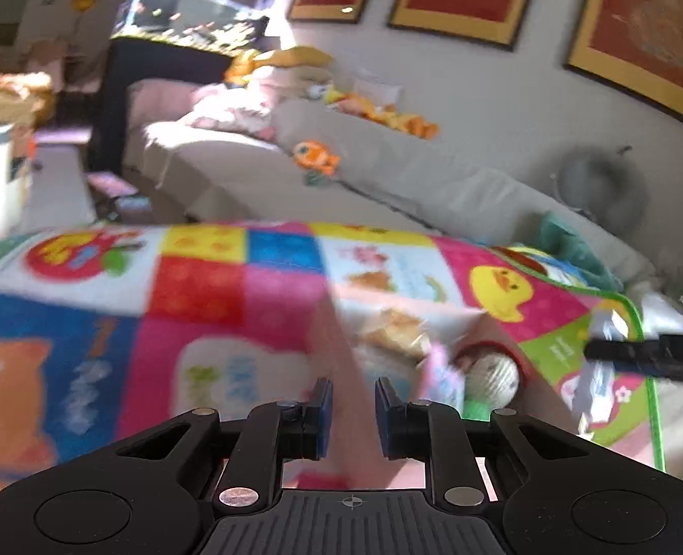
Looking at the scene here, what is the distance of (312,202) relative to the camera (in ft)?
3.813

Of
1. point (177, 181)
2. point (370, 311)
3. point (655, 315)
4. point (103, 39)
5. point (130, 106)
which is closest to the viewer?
point (370, 311)

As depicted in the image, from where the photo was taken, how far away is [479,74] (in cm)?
135.0

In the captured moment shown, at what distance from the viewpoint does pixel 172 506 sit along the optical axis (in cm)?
5.4

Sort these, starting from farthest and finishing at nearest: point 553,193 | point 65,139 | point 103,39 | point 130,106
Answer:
1. point 103,39
2. point 65,139
3. point 130,106
4. point 553,193

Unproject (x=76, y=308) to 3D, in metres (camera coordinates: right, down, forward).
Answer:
(-0.240, 0.025, 0.286)

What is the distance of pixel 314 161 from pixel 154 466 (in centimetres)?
152.8

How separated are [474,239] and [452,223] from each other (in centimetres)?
9.9

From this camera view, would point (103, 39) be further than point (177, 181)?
Yes

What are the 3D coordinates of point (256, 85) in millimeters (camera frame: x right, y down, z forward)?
(-473, -1067, 1904)

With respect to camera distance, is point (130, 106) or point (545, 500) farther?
point (130, 106)

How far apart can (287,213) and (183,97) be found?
1340 mm

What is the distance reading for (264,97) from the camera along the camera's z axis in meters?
1.858

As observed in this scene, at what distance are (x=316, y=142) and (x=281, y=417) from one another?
1.575m

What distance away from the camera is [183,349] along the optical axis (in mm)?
298

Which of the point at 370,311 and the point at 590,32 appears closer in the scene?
the point at 370,311

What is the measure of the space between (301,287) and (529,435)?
361 mm

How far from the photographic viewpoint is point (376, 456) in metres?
0.208

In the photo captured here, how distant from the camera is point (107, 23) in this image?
121.10 inches

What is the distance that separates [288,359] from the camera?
336mm

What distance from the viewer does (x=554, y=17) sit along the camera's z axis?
1075mm

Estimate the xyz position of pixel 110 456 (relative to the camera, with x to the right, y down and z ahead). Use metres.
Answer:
(-0.050, 0.038, 0.065)

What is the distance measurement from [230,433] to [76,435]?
0.187 m
